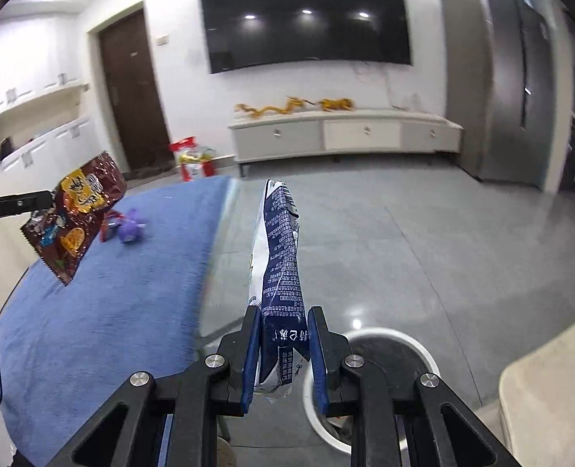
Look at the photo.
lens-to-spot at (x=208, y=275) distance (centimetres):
31.6
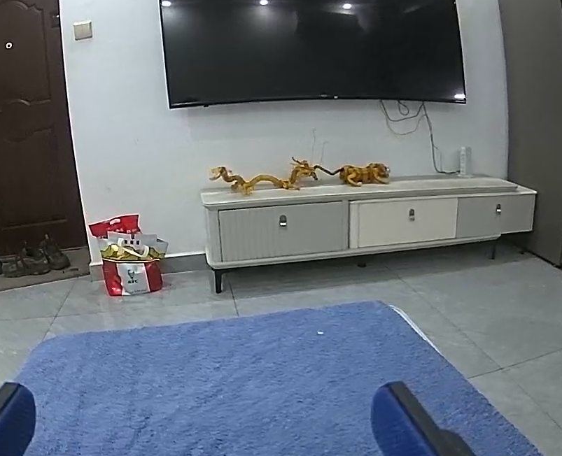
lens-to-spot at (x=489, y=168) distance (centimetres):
236.9
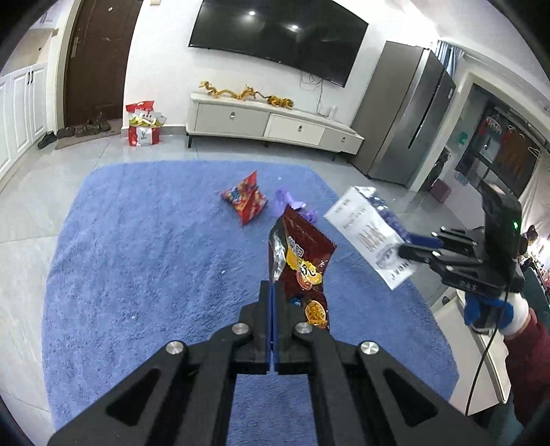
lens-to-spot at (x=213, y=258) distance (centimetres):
26.4
